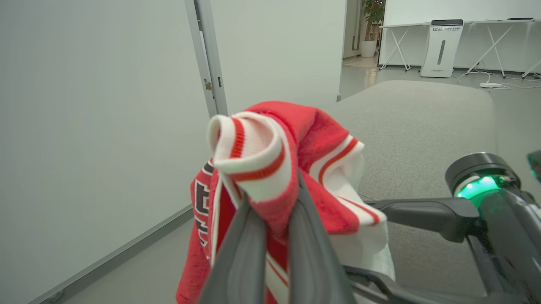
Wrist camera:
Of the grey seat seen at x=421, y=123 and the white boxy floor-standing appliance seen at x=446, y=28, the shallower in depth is the grey seat.
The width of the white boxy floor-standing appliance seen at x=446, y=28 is 0.34 m.
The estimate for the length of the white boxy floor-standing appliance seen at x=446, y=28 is 0.72 m.
